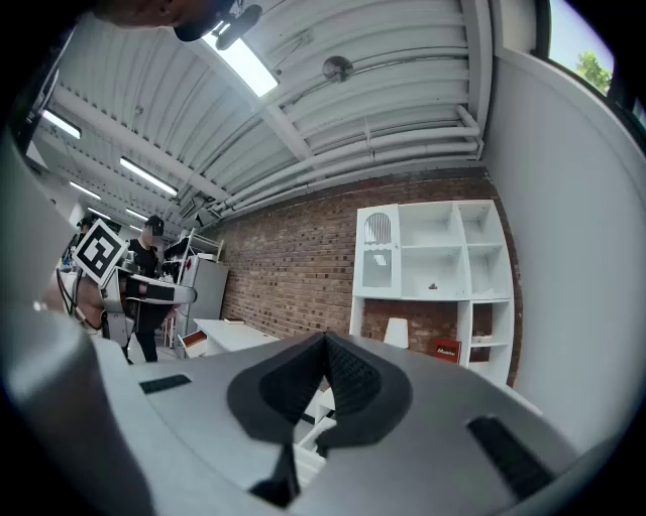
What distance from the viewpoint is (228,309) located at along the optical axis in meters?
2.027

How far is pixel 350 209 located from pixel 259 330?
1.742m

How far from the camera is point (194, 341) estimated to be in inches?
45.90

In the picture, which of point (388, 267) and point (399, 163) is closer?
point (388, 267)

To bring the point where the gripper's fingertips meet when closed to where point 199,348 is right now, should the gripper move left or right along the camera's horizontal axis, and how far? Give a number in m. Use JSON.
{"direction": "left", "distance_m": 1.276}

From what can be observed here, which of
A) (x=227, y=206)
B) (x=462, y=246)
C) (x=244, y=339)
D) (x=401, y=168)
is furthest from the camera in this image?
(x=227, y=206)

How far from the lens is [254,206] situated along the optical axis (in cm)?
220.9

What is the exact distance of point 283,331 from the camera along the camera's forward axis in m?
1.491

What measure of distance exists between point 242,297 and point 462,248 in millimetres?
2418

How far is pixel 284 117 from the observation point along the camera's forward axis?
124.4cm

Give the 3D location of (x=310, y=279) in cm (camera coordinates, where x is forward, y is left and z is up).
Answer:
(153.4, 16.6, -22.7)

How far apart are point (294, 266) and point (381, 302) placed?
0.987 metres

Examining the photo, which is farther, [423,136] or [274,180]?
[274,180]

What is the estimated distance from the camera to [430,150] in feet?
3.400

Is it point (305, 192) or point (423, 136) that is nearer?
point (423, 136)

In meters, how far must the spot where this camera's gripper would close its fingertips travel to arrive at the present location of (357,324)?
1.026

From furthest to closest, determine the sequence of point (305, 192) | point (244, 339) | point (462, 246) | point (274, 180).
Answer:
point (305, 192)
point (274, 180)
point (244, 339)
point (462, 246)

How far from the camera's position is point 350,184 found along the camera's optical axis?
5.528ft

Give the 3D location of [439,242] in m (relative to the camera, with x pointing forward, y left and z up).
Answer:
(1.021, -0.872, 0.116)

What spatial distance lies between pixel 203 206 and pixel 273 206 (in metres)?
1.902

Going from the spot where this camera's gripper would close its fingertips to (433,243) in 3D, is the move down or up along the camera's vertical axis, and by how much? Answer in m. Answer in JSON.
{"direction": "up", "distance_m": 0.162}

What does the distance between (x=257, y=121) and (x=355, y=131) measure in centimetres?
112.9

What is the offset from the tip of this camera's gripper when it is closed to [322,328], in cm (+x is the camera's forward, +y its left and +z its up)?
(121.1, 3.1, -59.3)

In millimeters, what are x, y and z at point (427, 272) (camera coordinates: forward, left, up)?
(1009, -746, -113)

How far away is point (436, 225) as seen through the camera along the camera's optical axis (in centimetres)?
106.4

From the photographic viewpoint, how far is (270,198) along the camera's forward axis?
2032 mm

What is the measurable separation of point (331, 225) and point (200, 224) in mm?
3006
